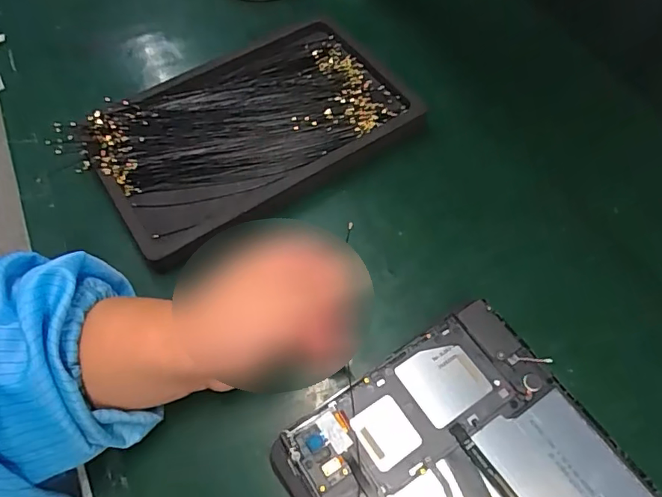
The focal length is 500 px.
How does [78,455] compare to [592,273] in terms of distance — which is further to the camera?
[592,273]

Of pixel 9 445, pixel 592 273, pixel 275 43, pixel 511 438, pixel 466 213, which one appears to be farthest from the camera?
pixel 275 43

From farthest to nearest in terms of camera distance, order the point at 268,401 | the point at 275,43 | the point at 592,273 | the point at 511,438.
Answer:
the point at 275,43
the point at 592,273
the point at 268,401
the point at 511,438

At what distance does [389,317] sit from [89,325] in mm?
181

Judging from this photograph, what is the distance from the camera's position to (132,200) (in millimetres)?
375

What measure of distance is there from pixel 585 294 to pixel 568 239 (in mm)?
45

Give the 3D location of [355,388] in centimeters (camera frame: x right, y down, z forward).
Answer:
(1.4, 8.2, 29.2)

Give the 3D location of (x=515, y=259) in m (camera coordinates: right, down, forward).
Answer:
(0.130, 0.008, 0.353)

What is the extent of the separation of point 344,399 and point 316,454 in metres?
0.034

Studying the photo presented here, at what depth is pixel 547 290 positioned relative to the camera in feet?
1.116

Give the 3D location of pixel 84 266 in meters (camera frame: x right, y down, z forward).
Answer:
(-0.142, 0.011, 0.288)

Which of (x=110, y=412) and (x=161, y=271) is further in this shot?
(x=161, y=271)

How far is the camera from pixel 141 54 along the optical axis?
1.573 feet

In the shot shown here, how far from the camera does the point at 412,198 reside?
38.0 cm

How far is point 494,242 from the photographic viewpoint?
36.2 centimetres

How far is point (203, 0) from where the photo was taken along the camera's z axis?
519 millimetres

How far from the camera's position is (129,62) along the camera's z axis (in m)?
0.474

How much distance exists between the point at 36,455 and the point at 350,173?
264 millimetres

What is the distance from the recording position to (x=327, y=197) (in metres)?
0.376

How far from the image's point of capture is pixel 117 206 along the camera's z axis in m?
0.375

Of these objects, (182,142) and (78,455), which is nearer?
(78,455)

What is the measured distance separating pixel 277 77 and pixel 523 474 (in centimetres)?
34.7

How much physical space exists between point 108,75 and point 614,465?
1.631 ft
